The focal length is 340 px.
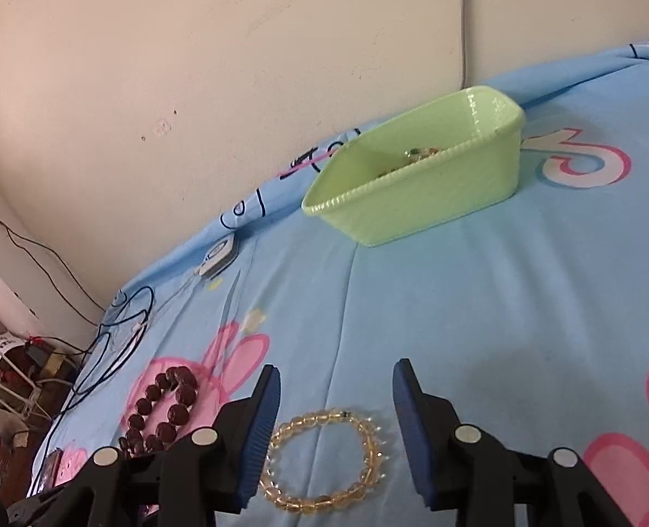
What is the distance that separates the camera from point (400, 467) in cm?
11.7

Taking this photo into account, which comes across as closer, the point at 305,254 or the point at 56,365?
the point at 305,254

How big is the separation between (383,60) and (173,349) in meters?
0.399

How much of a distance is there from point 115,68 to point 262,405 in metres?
0.528

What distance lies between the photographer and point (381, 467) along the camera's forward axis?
0.396 ft

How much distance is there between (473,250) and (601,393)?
0.389ft

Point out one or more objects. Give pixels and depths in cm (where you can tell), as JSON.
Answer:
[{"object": "brown bracelet", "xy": [162, 409]}, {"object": "basin", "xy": [419, 189], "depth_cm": 20.6}, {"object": "yellow bracelet", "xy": [326, 461]}]

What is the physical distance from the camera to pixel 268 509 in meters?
0.131

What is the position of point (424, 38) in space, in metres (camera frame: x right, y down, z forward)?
(0.107, -0.252, 0.303)

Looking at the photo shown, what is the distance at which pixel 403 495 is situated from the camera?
4.15 inches

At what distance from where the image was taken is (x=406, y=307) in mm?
189

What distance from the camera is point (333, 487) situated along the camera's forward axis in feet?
0.409

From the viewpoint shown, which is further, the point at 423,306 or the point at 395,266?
the point at 395,266

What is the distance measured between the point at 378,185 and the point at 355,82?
0.732 feet

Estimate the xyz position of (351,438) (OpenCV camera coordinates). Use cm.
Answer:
(1.2, 8.1, 14.2)

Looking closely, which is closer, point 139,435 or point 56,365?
point 139,435

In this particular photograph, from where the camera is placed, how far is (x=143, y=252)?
59.8 centimetres

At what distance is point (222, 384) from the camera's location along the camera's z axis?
0.771ft
